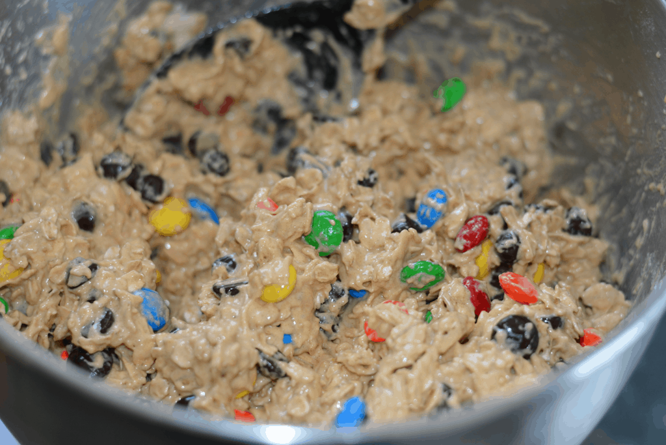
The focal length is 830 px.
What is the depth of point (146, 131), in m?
0.276
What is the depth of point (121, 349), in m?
0.229
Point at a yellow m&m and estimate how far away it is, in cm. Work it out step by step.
Location: (171, 217)
Opposite edges: (154, 227), (188, 206)
Apparent size = √((188 - 154)² + (227 - 206)²) = 40 px
Actual size ≈ 1.3 cm
Depth = focal length · actual size / apparent size = 830 · 1.3 / 40 = 27.0 cm
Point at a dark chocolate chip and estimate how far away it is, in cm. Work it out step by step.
Location: (519, 334)
Opposite edges: (501, 320), (536, 350)
Apparent size = √((536 - 501)² + (350 - 320)²) = 46 px
Actual size ≈ 1.2 cm
Depth = focal length · actual size / apparent size = 830 · 1.2 / 46 = 21.7 cm
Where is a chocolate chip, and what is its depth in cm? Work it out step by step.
Location: (92, 360)
Opposite edges: (68, 355), (112, 365)
Apparent size = √((112 - 68)² + (365 - 355)²) = 45 px
Actual size ≈ 1.2 cm
Depth = focal length · actual size / apparent size = 830 · 1.2 / 45 = 22.1 cm
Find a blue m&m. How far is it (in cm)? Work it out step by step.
Location: (153, 308)
Opposite edges: (144, 287), (162, 328)
Apparent size = √((162 - 144)² + (328 - 287)²) = 45 px
Actual size ≈ 1.2 cm
Depth = focal length · actual size / apparent size = 830 · 1.2 / 45 = 22.1 cm
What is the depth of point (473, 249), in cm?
25.3
